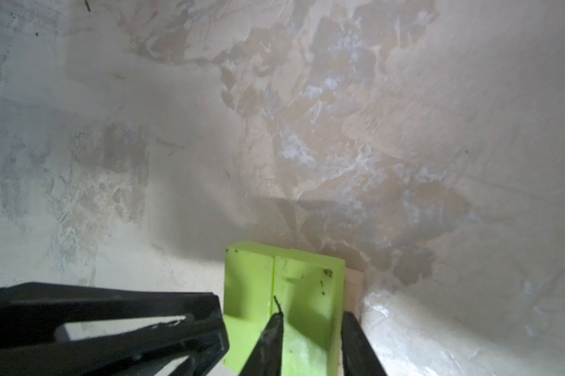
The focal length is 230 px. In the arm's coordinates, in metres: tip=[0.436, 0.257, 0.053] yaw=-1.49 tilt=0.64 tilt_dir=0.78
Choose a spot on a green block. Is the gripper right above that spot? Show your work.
Green block: pixel (265, 271)
Spot straight below the gripper: (313, 326)
Offset right in the image ≈ -0.024 m
Offset up in the image ≈ 0.019 m
Image right, in the arm's axes = (cos(yaw), sin(yaw)) = (cos(-1.49), sin(-1.49)) = (0.081, -0.997)
Image up, in the arm's axes = (-sin(yaw), cos(yaw)) = (0.997, 0.081)
Move = offset right × image right + offset up × image up = -0.024 × (0.081, -0.997) + 0.019 × (0.997, 0.081) = (0.017, 0.025) m
Target = tip + move = (0.436, 0.257) + (0.017, 0.025) = (0.453, 0.282) m
Length of the move = √(0.017² + 0.025²) = 0.030 m
Lined up (within 0.02 m)? 0.030 ≥ 0.02, so no
